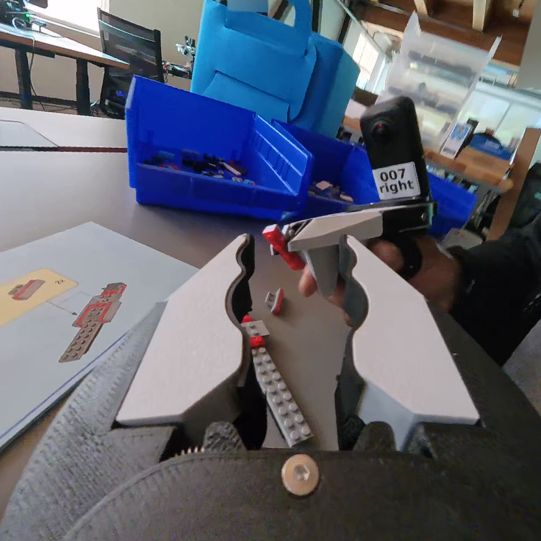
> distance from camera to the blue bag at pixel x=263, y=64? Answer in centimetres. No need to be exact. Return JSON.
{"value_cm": 63}
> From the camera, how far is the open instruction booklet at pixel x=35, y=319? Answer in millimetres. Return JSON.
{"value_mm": 209}
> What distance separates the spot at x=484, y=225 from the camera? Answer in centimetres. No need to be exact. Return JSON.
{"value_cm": 218}
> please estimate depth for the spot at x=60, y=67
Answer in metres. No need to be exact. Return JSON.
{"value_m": 3.46}
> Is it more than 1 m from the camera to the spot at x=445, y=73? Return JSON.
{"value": true}
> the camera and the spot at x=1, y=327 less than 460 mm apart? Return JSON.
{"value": true}
